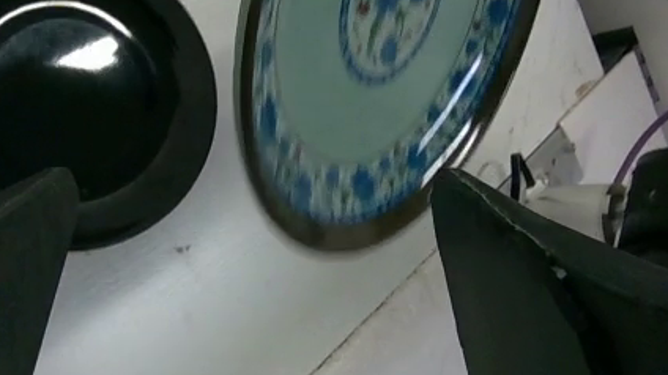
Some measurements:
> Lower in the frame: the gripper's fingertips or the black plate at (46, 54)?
the gripper's fingertips
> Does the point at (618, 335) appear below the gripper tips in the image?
yes
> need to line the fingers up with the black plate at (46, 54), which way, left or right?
left
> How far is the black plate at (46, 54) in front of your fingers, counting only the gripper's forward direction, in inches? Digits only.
5.0
